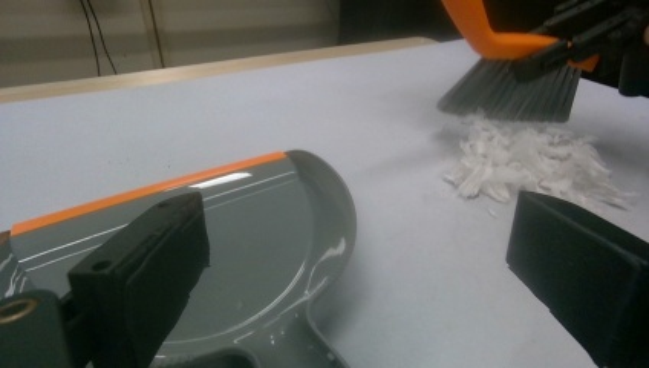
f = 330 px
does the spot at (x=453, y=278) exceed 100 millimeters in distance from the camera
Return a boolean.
true
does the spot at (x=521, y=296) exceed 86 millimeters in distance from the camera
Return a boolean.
true
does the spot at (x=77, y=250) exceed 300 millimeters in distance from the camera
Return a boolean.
false
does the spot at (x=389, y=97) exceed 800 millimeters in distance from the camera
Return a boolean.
false
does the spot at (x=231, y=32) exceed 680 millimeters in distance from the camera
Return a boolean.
true
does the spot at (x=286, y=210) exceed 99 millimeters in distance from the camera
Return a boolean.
true
